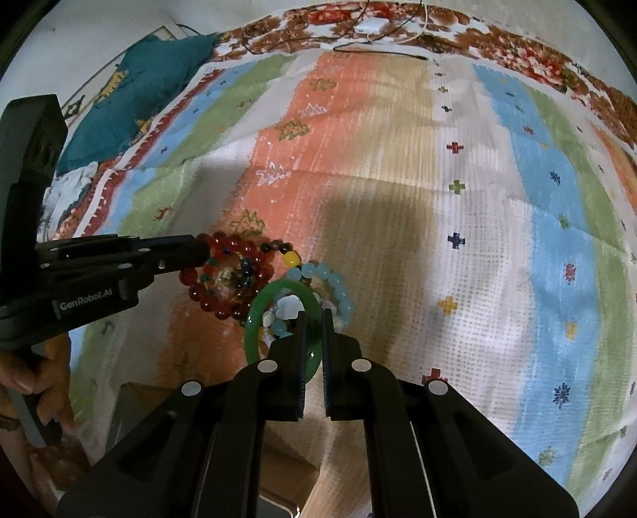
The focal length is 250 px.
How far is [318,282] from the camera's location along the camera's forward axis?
0.191m

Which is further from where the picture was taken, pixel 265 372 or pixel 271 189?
pixel 271 189

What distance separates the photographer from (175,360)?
0.597ft

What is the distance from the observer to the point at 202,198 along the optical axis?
10.22 inches

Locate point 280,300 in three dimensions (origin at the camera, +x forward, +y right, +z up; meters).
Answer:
(0.170, -0.026, -0.028)

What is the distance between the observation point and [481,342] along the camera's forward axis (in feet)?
0.473

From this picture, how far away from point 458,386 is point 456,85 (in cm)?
42.5

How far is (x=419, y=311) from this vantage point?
0.542ft

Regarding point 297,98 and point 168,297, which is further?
point 297,98

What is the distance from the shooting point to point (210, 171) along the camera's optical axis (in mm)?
273

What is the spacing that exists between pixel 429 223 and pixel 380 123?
145mm

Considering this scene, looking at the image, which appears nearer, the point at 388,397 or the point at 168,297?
the point at 388,397

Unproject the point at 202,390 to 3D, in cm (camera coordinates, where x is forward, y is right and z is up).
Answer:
(6.2, -3.6, -4.0)

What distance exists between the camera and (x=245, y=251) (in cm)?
19.2

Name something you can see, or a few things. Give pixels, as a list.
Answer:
- green bangle (258, 315)
- teal cushion (150, 80)
- brown box (135, 410)
- light blue bead bracelet (334, 283)

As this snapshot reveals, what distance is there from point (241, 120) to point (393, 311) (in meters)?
0.337

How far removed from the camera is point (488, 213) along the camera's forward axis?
0.177 metres

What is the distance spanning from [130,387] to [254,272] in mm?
136
